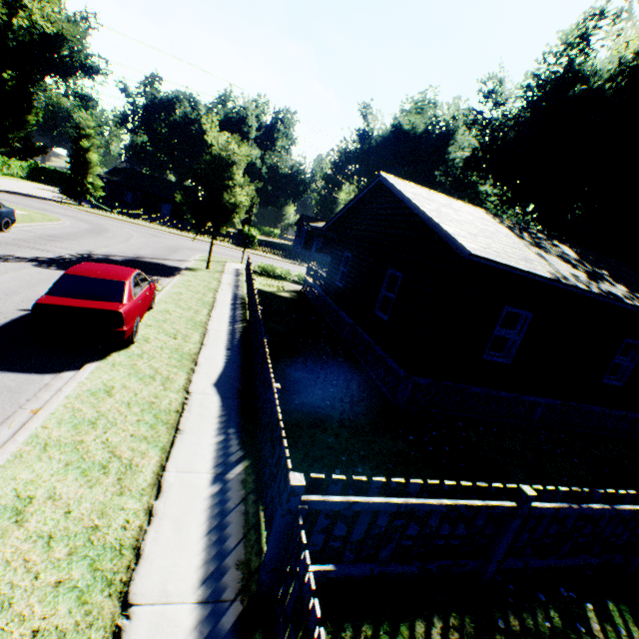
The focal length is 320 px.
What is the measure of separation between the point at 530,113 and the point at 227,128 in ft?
133

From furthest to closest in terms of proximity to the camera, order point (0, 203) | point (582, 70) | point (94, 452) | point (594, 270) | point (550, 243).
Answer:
point (582, 70)
point (0, 203)
point (550, 243)
point (594, 270)
point (94, 452)

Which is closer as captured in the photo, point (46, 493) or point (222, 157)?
point (46, 493)

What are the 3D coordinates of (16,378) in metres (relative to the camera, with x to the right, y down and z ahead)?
(-5.62, 1.10, 5.93)

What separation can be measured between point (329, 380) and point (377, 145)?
71172 millimetres

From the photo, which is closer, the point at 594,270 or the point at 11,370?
the point at 11,370

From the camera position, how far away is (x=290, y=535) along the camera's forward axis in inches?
133

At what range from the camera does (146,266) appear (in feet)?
55.6

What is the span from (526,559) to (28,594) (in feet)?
19.9

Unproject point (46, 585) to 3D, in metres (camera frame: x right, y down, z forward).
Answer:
(-2.65, 2.58, 3.10)

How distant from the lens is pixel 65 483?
413cm

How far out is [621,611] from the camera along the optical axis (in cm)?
471

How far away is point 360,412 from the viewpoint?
8234 mm

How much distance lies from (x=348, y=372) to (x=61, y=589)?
828 centimetres

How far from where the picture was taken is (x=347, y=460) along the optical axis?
6230mm

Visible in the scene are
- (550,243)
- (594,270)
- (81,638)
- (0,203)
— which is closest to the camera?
(81,638)

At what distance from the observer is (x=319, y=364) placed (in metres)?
10.5

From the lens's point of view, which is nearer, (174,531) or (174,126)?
(174,531)

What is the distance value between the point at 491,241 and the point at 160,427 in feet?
28.4

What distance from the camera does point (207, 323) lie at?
1100cm

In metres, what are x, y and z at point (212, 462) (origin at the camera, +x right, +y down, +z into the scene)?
(-1.73, 2.31, 5.15)

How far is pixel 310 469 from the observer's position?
226 inches

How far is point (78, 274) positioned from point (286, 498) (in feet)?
24.8
